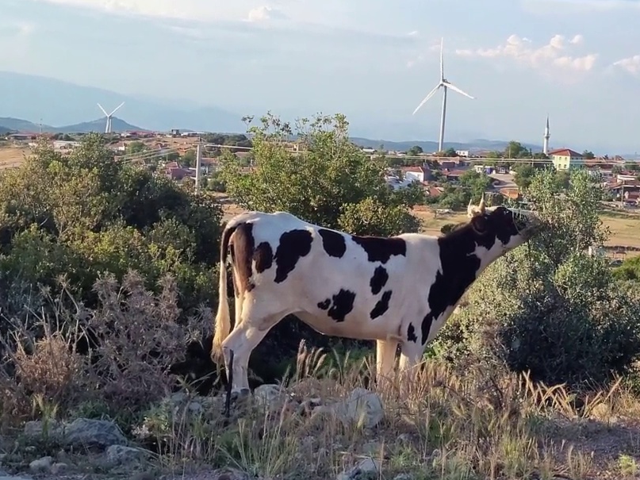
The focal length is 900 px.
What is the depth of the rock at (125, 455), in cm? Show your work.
Endpoints: (105, 454), (150, 454)
Actual size: about 28.7 cm
Size in the image = 150 - 105 = 45 px
Depth = focal length * actual size / size in the image = 900 * 28.7 / 45 = 574.0 cm
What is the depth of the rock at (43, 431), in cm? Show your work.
Endpoints: (23, 428), (63, 430)
Actual size: about 27.7 cm
Size in the image = sqrt((63 - 23)^2 + (430 - 428)^2) = 40 px
Depth = focal length * actual size / size in the image = 900 * 27.7 / 40 = 623.2 cm
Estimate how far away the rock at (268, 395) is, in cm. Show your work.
Endpoints: (253, 396), (283, 396)
Actual size: about 23.4 cm
Size in the image = 283 - 253 = 30 px
Depth = focal length * actual size / size in the image = 900 * 23.4 / 30 = 702.0 cm
